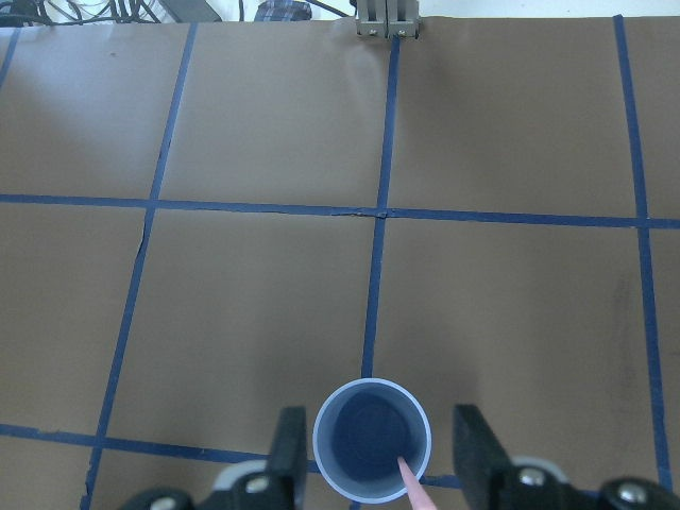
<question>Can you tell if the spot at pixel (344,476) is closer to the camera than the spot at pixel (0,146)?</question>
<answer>yes</answer>
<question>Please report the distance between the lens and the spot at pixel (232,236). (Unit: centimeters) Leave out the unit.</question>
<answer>50.7</answer>
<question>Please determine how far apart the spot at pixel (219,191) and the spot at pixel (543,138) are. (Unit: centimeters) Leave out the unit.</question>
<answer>33.7</answer>
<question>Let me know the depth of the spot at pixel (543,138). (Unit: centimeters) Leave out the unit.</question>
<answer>49.5</answer>
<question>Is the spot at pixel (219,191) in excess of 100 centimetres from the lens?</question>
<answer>no</answer>
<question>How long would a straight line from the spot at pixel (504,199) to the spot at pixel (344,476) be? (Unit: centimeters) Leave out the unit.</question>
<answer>29.3</answer>
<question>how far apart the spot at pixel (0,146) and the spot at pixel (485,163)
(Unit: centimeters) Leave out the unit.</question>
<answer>55.2</answer>
